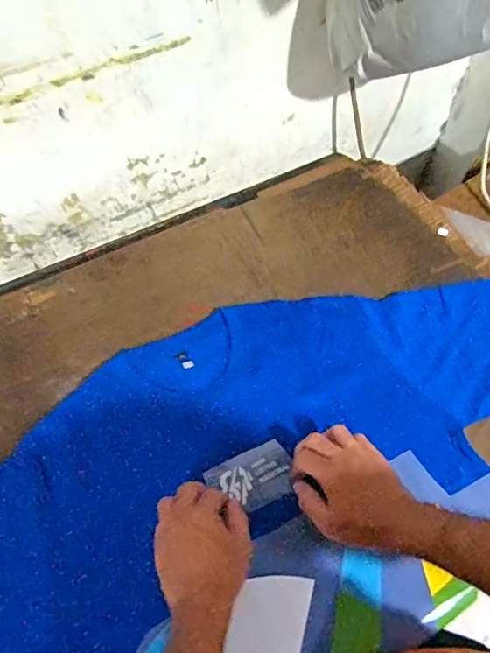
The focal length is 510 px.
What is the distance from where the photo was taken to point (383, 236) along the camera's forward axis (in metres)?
0.771

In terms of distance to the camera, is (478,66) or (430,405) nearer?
(430,405)

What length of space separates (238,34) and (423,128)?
1.767 feet

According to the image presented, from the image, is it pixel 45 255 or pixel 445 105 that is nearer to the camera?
pixel 45 255

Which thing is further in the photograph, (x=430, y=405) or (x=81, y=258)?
(x=81, y=258)

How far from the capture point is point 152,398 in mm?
640

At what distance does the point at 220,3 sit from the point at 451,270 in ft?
1.538

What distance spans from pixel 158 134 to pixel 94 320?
10.94 inches

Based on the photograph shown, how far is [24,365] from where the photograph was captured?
25.93 inches

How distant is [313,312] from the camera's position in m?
0.696

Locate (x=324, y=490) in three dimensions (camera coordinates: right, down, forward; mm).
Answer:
(82, 170, 523)

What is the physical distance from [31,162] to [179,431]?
0.394 metres

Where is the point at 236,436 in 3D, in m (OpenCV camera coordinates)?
(-0.010, 0.135, 0.620)

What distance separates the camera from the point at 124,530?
0.569 meters

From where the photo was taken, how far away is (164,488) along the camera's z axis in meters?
0.588

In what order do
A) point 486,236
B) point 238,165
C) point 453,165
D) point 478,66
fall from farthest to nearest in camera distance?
1. point 453,165
2. point 478,66
3. point 238,165
4. point 486,236

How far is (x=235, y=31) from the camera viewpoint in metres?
0.646

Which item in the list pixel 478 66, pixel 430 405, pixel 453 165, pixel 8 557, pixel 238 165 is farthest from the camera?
pixel 453 165

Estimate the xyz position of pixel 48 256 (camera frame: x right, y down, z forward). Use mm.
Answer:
(-308, -110, 791)

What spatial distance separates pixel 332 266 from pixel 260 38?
1.055 feet

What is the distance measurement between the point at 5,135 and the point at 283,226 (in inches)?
15.58

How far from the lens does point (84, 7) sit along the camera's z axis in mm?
529

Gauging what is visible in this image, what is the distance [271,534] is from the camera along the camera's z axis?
566 millimetres
